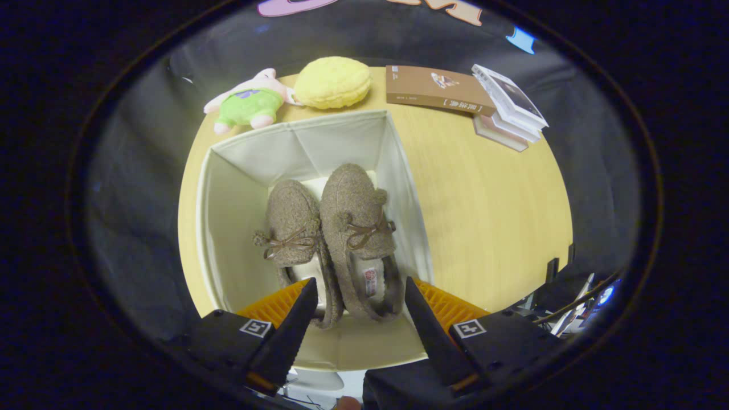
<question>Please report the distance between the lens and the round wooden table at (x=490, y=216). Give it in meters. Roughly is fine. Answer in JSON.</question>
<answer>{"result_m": 0.33}</answer>
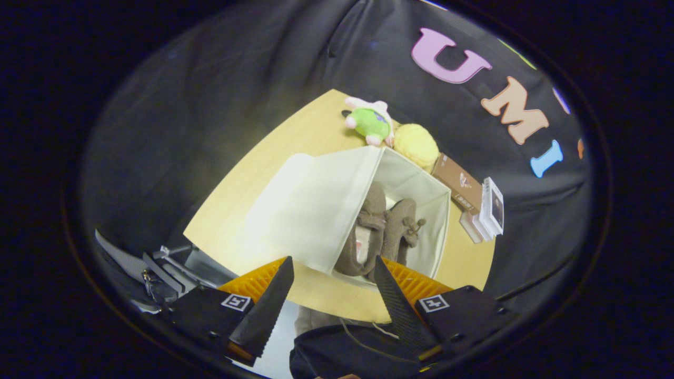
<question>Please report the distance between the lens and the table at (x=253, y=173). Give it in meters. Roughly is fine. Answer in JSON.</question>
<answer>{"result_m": 0.39}</answer>
